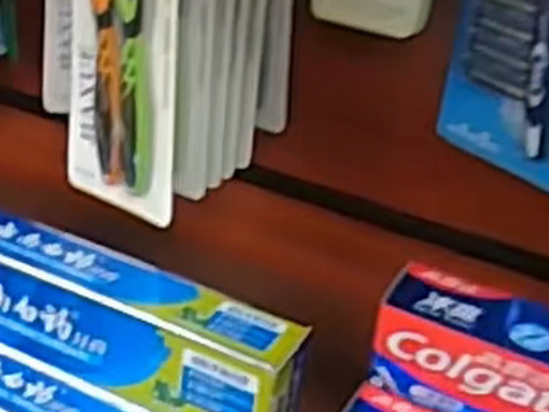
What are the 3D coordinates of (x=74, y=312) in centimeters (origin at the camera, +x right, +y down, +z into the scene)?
(-9.5, 5.0, 48.4)

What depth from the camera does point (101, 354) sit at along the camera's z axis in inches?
19.05

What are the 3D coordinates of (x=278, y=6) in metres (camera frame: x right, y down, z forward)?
(0.002, -0.110, 0.574)

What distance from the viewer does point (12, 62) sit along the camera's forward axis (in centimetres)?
66.8

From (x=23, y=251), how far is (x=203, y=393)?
0.377 feet

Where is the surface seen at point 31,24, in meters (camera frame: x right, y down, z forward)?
(-0.148, -0.111, 0.617)

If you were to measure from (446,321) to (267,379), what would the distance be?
79mm

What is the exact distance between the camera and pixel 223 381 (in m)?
0.459

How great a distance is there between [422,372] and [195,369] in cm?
9.8

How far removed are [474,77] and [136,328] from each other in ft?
0.722

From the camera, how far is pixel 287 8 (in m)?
0.585

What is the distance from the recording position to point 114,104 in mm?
484

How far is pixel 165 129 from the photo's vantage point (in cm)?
48.8

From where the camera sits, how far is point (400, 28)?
1.672 feet

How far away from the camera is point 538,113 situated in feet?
1.705

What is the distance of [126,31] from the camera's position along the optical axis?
1.514ft

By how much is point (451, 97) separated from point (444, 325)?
0.551ft
